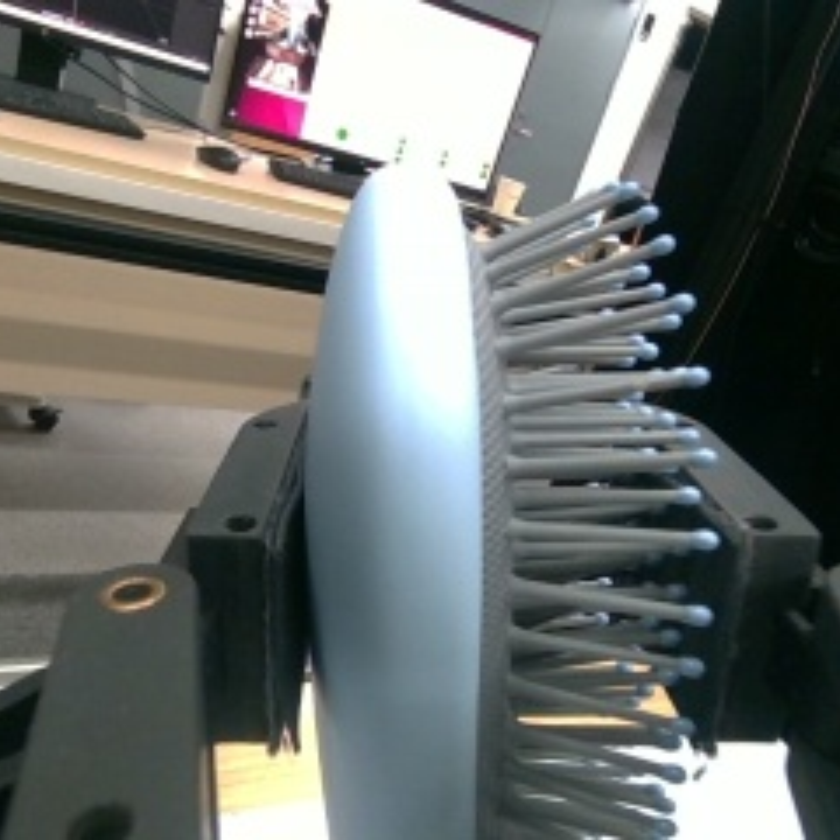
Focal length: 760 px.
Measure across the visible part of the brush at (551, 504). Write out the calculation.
True size ≈ 4.3 cm
Opposite edges: (306, 504), (691, 504)
Apparent size = 691 − 306 = 385 px
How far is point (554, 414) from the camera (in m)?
0.09
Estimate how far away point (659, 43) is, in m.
4.61
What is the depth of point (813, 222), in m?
1.27
